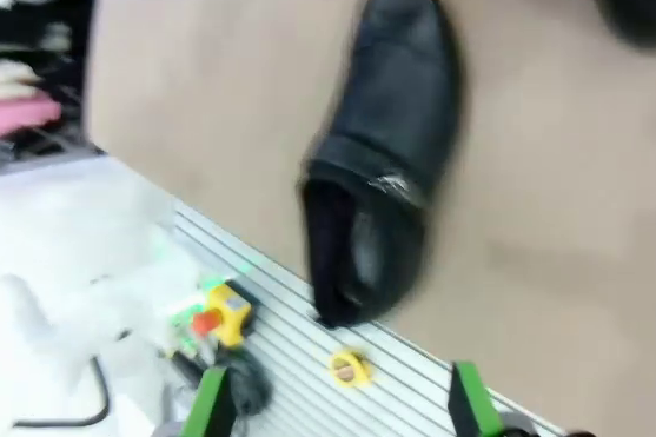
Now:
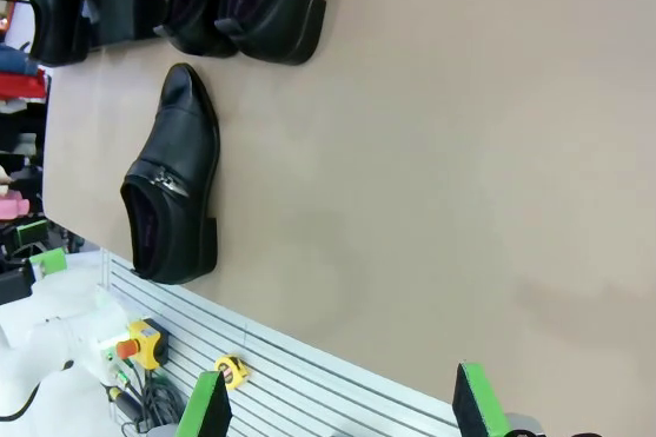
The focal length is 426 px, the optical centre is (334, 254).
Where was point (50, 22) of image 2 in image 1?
out of view
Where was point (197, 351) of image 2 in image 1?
[300, 332]
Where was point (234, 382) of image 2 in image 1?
[356, 380]
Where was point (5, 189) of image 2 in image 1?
[31, 89]
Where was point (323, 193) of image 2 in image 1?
[637, 253]
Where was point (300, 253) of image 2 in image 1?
[576, 318]
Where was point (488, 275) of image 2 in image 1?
out of view
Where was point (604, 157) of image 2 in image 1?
out of view
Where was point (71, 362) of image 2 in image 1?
[128, 331]
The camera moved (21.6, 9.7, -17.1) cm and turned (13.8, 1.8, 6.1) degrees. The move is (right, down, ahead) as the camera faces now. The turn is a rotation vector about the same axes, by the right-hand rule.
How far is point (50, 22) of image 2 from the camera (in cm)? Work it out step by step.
In image 1: out of view, so can't triangulate
Depth by eye ≈ 45.7 cm
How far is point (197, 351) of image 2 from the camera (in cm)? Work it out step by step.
In image 1: (300, 332)
Lens distortion: too large to triangulate
Depth by eye ≈ 78.7 cm
